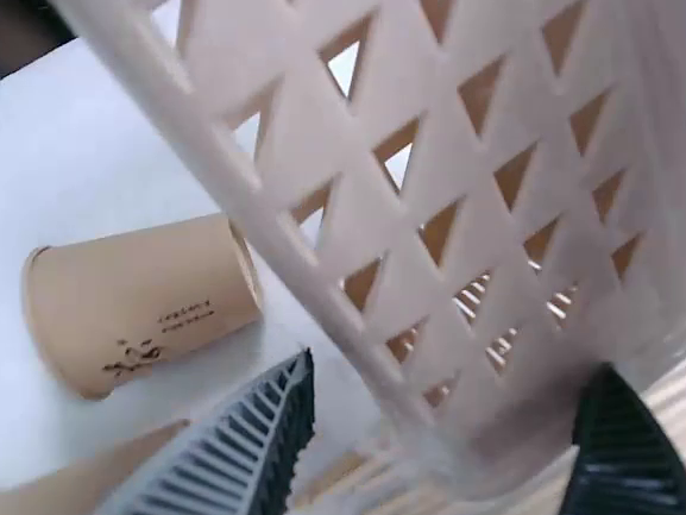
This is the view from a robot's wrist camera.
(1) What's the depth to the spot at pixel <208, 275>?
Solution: 24.1 centimeters
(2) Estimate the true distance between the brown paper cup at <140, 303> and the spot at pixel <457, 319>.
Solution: 17.3 centimeters
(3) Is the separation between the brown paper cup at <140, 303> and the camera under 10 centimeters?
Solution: No
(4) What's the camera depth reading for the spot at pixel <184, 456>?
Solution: 9.1 centimeters
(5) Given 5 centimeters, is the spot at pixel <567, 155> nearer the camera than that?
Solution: No
